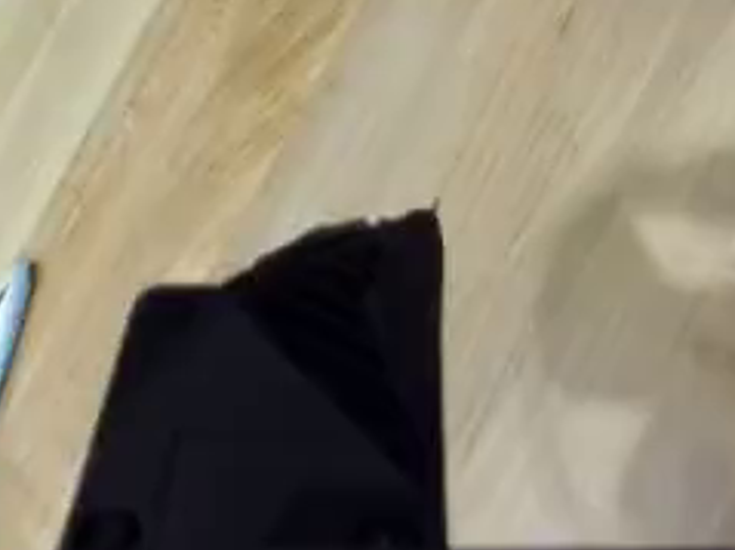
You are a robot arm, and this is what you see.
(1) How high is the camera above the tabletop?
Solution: roughly 42.0 centimeters
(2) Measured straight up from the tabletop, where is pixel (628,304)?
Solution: roughly 0.0 centimeters
